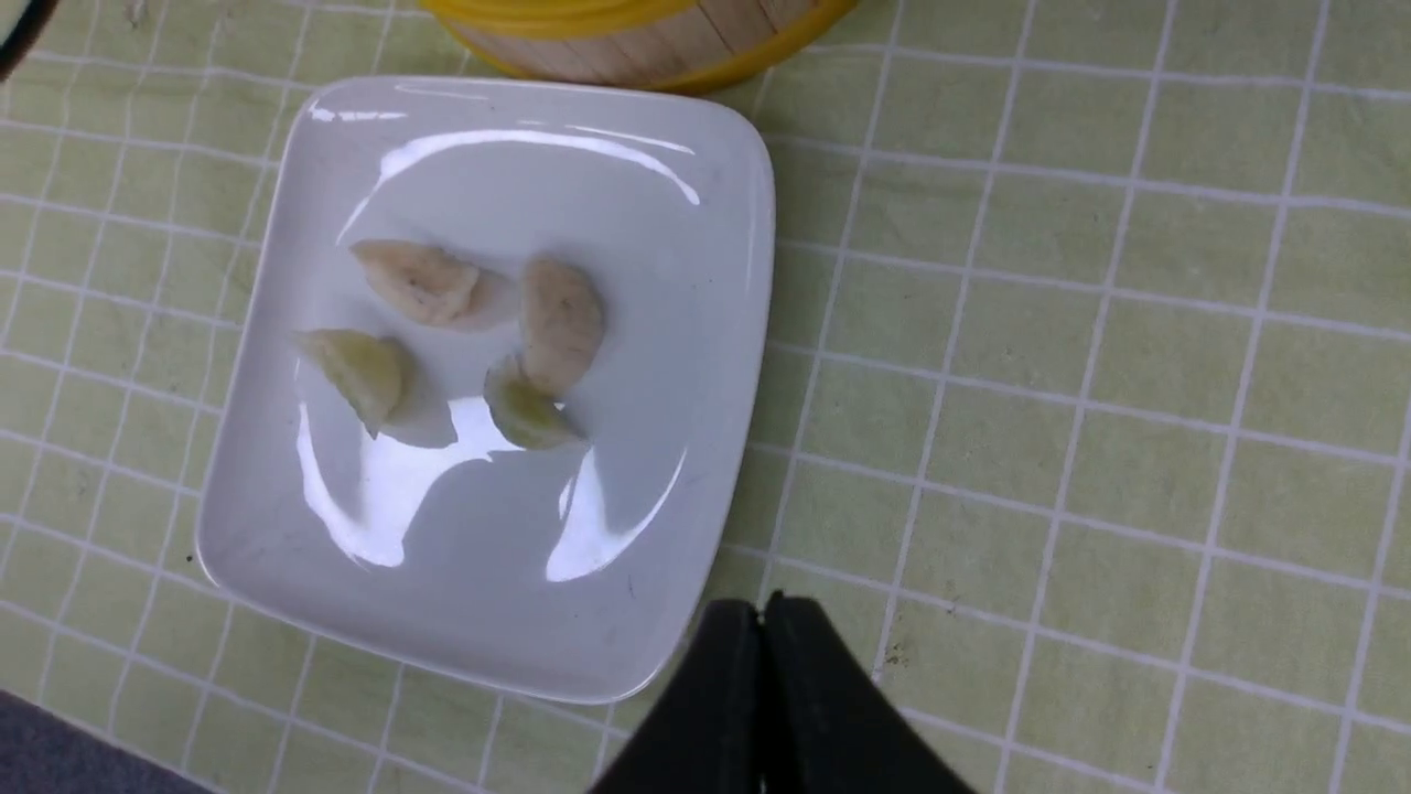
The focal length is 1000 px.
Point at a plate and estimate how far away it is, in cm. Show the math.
Location: (492, 560)
Opposite edges: (427, 667), (565, 85)
Span in the image = sqrt((565 - 427)**2 + (667 - 85)**2) = 598 px
Real span ~ 23.8 cm
Depth = focal length * real span / span in the image = 1000 * 23.8 / 598 = 39.8 cm
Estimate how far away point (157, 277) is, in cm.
49.0
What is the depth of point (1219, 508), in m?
0.327
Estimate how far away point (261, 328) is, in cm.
44.6
